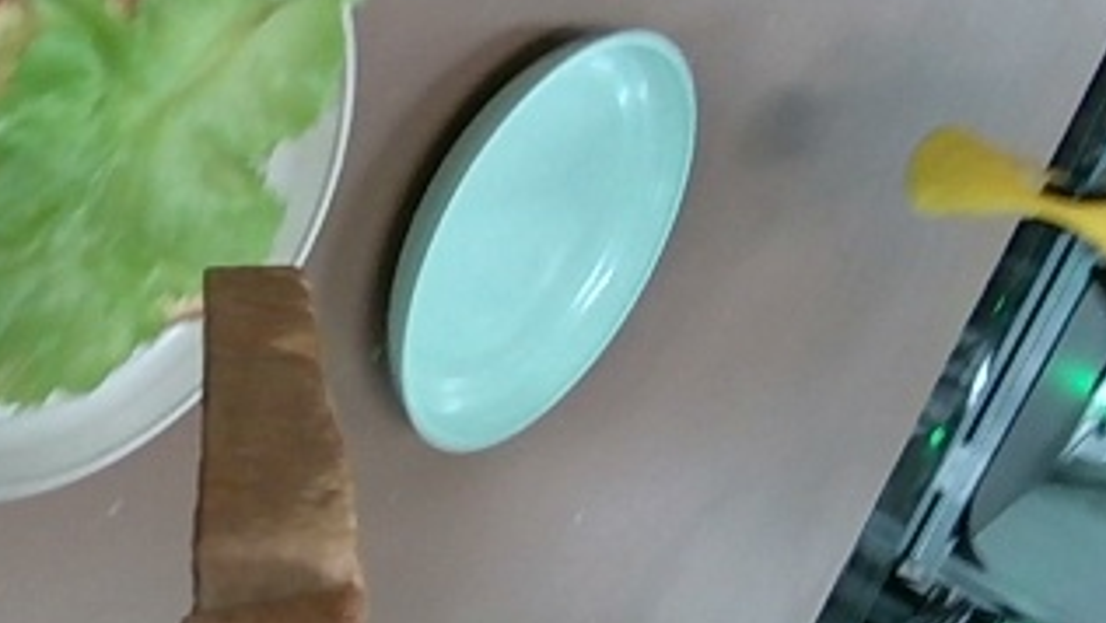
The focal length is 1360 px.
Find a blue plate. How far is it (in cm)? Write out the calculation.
Position in the image: (540, 225)
Edge pixels: (423, 435), (652, 34)
Span in the image = sqrt((652 - 423)**2 + (435 - 34)**2) = 462 px
Actual span ~ 20.1 cm
Depth = focal length * actual span / span in the image = 1360 * 20.1 / 462 = 59.2 cm
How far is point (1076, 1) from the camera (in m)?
1.166
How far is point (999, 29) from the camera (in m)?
1.037
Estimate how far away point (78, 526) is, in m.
0.490
